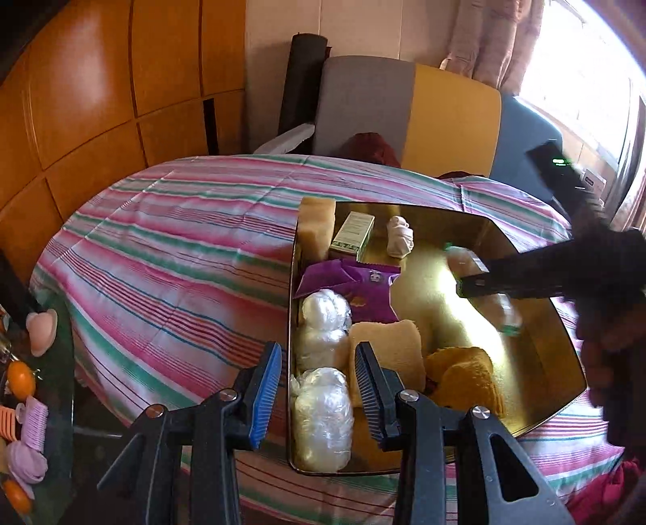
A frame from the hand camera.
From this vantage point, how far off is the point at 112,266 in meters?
0.279
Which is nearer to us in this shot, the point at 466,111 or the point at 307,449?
point at 307,449
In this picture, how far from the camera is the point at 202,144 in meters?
0.932
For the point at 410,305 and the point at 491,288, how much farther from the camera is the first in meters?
0.086
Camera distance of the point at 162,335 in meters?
0.213
